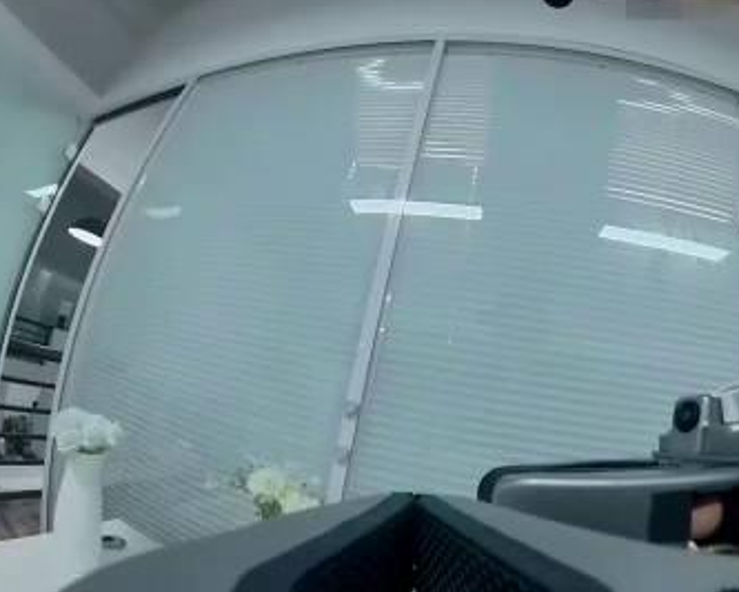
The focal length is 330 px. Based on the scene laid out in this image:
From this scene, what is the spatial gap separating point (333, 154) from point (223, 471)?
34.13 inches

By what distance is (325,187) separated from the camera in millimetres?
892

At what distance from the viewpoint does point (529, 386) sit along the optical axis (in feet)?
1.924

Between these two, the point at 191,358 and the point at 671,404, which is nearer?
the point at 671,404

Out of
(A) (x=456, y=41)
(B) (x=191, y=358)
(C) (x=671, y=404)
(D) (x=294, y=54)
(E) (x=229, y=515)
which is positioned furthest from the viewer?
(D) (x=294, y=54)

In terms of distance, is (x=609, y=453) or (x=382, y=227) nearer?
(x=609, y=453)

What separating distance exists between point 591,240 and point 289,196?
0.769 metres

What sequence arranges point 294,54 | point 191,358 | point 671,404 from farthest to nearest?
point 294,54
point 191,358
point 671,404

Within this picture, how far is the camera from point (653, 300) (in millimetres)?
570

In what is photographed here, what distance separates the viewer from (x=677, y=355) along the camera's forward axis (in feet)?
1.693

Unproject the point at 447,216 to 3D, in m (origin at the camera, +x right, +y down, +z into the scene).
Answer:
(0.178, -0.190, 0.767)

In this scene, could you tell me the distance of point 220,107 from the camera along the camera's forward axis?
1198 millimetres

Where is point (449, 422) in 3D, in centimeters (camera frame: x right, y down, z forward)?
(15.2, 24.5, 60.4)

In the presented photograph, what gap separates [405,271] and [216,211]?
0.620m

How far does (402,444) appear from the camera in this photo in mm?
613

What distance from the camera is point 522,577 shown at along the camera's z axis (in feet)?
0.165

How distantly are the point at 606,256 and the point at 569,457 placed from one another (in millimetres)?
443

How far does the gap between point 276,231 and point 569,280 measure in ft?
2.365

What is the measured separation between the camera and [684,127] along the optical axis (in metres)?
0.689

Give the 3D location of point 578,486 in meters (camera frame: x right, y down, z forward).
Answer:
(0.066, 0.061, 0.084)

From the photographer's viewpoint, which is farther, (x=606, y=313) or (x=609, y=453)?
(x=606, y=313)

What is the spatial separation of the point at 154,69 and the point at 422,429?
2.158 meters

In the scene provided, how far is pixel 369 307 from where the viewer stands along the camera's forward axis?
2.406 feet
